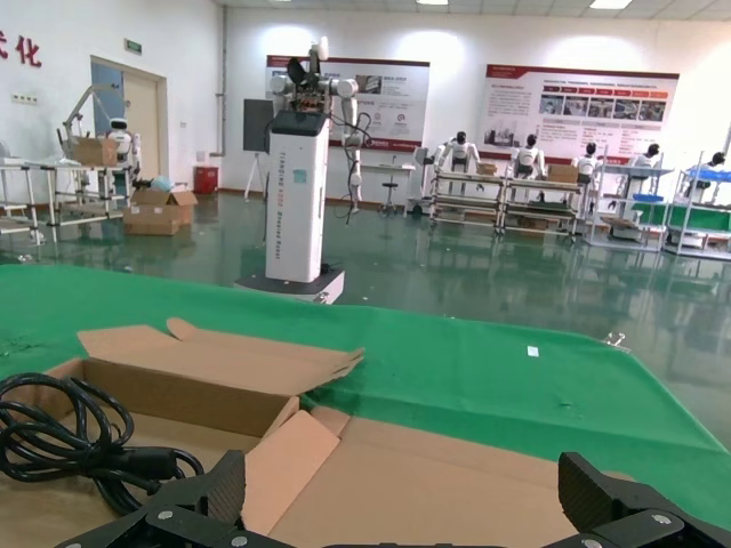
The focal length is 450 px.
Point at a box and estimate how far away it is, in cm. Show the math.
Position in the image: (155, 214)
Edges: (123, 212), (192, 212)
Apparent span = 192 − 123 = 69 px
Actual span ≈ 73.0 cm
Distance = focal length × actual span / apparent span = 450 × 73.0 / 69 = 476.1 cm
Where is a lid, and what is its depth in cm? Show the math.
Position in the image: (255, 364)
Edges: (80, 332), (343, 376)
Apparent span = √((343 − 80)² + (376 − 332)²) = 267 px
Actual span ≈ 33.2 cm
Distance = focal length × actual span / apparent span = 450 × 33.2 / 267 = 56.0 cm
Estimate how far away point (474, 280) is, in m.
3.972
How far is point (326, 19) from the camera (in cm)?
641.3
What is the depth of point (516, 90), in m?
6.197
